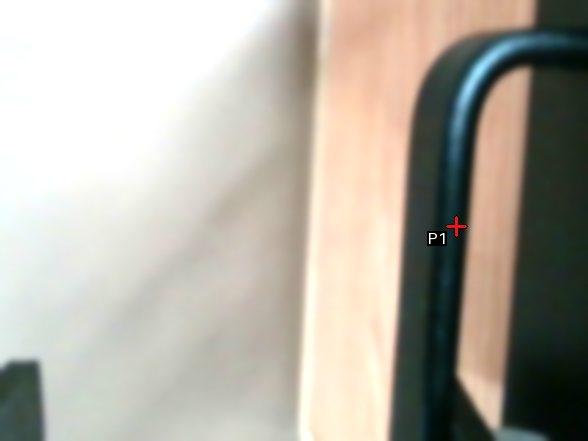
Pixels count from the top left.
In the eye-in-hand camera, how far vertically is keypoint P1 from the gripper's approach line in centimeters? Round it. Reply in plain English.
Shift 5 cm up to line up.
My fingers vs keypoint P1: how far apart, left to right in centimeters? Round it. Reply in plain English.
4 cm right to line up with keypoint P1.
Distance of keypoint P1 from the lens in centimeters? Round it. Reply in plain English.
Roughly 11 cm.
